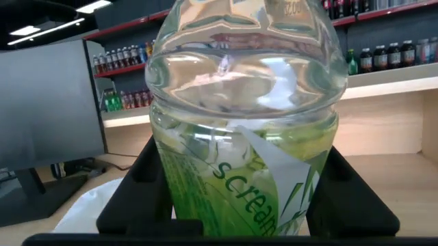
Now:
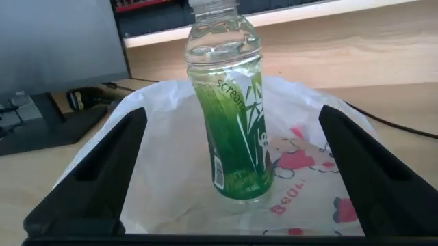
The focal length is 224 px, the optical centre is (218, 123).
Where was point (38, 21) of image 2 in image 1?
[30, 107]
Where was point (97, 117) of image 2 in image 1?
[75, 187]
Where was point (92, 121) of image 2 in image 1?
[70, 192]
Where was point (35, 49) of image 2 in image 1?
[23, 130]
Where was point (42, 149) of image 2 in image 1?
[13, 226]
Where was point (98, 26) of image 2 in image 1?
[80, 111]
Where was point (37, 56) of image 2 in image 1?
[25, 136]
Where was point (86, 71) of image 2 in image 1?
[66, 149]
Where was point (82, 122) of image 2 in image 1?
[60, 193]
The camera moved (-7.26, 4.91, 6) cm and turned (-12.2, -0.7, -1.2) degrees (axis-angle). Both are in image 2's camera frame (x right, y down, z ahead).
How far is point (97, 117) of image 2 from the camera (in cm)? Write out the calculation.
In image 1: (75, 187)
Lens distortion: small
Without the rotation = (75, 187) rotated by (12.2, 0.7, 1.2) degrees = (83, 135)
Disparity in y = 135 - 117 = 18 px
Pixels from centre = 135 - 123 = 12 px
Depth = (focal length · move down - pixels from centre · move ahead) / disparity = (224 · 4.91 - 12 · 6) / 18 = (1099.84 - 72) / 18 = 1027.84 / 18 = 57.1 cm
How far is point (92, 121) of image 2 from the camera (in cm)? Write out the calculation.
In image 1: (70, 192)
Lens distortion: small
Without the rotation = (70, 192) rotated by (12.2, 0.7, 1.2) degrees = (79, 139)
Disparity in y = 139 - 121 = 18 px
Pixels from centre = 139 - 123 = 16 px
Depth = (focal length · move down - pixels from centre · move ahead) / disparity = (224 · 4.91 - 16 · 6) / 18 = (1099.84 - 96) / 18 = 1003.84 / 18 = 55.8 cm
